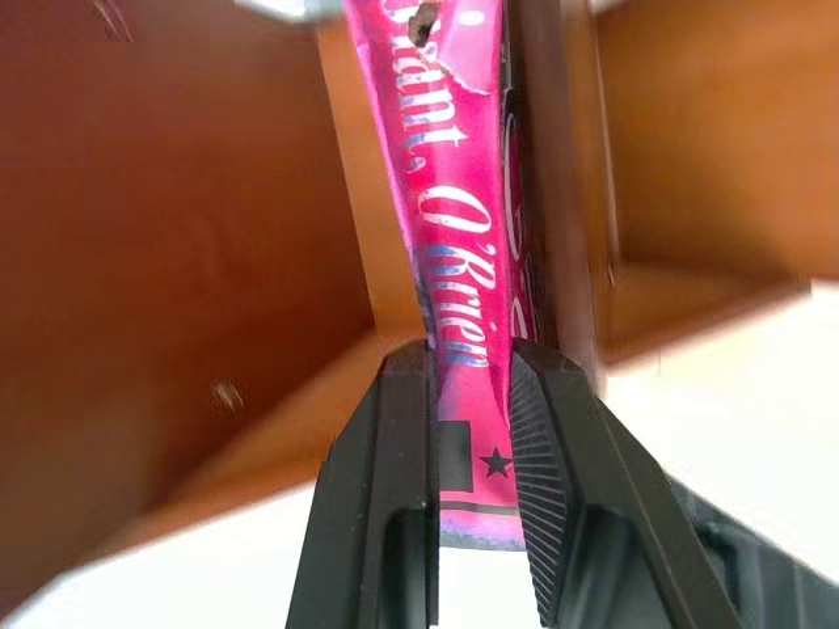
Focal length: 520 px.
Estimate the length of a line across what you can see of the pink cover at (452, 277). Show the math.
Real size ≈ 10.1 cm
Endpoints: (428, 39), (480, 545)
Size in pixels = √((480 - 428)² + (545 - 39)²) = 509 px
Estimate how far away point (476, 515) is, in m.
0.110
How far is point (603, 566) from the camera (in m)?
0.062
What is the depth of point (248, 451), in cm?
20.0
